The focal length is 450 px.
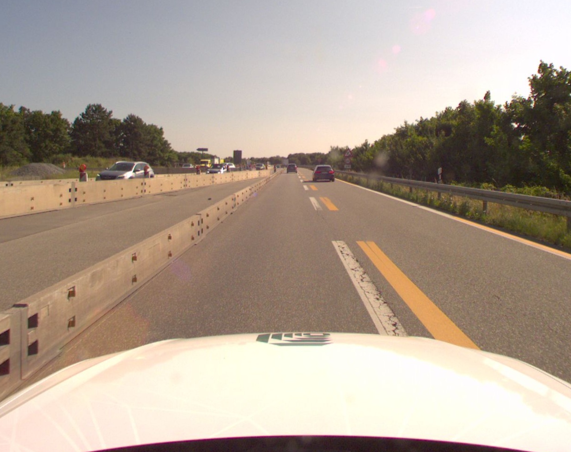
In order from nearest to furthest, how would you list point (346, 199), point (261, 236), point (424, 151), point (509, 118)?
point (261, 236) < point (346, 199) < point (509, 118) < point (424, 151)

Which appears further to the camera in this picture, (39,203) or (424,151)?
(424,151)

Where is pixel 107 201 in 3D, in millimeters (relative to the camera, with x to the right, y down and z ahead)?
(-7134, -1022, 18178)

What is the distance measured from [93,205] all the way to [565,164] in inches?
682

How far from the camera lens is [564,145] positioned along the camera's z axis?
729 inches

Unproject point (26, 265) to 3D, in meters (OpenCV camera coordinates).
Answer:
(-3.86, 0.56, 6.90)

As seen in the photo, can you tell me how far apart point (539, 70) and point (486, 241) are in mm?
17155

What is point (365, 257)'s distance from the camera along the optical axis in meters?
7.38

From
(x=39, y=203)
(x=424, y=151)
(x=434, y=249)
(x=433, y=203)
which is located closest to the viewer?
(x=434, y=249)

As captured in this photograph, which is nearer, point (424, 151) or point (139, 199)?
point (139, 199)

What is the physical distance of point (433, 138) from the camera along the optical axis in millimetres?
31580

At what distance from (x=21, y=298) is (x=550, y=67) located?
946 inches

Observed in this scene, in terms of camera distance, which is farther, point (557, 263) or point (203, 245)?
point (203, 245)

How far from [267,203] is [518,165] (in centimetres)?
1159

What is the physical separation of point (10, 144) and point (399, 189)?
73125 mm

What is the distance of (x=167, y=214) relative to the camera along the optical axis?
1390 cm

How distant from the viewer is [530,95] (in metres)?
22.7

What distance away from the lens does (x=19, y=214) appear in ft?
42.8

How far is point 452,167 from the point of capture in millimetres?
26465

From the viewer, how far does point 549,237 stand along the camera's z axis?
9.12 metres

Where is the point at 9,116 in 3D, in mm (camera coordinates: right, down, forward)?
(-45754, -17963, 73349)

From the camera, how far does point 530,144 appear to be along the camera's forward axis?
60.6ft

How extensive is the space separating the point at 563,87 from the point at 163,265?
21552 millimetres
